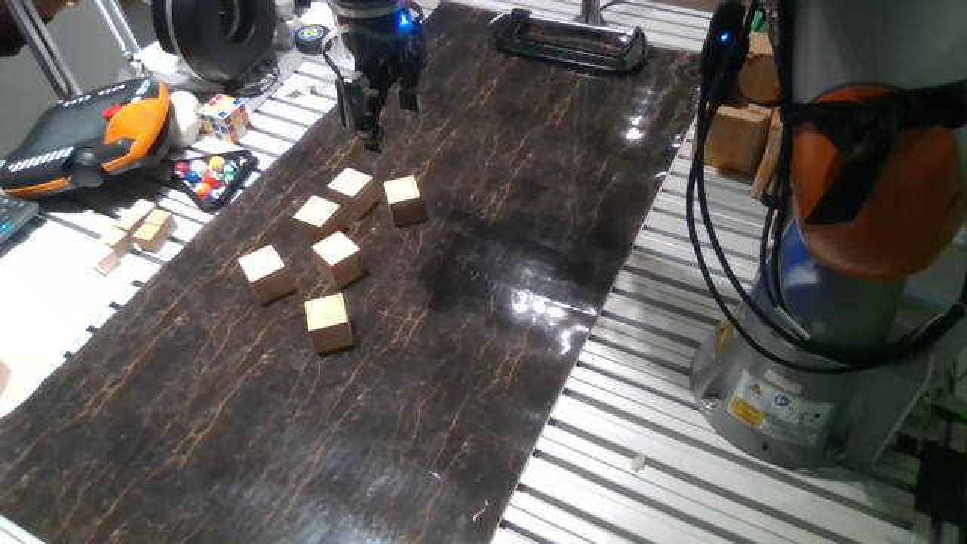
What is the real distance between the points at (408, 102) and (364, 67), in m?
0.125
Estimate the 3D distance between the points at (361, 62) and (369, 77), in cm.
1.7
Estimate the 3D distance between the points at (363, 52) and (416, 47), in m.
0.105
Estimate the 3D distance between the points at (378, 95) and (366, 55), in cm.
4.9
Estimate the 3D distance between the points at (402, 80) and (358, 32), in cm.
13.3
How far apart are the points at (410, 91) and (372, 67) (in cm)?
10.8
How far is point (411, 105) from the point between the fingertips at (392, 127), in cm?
4.4
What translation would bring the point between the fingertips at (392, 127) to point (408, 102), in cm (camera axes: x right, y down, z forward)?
1.8, -3.6, 1.9
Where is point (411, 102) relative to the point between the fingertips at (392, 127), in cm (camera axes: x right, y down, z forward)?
2.2, -3.5, 1.7
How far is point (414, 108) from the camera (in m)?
0.861
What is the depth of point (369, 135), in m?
0.786
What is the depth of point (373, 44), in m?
0.718
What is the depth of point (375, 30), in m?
0.708
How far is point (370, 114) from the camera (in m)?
0.768
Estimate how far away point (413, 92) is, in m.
0.845
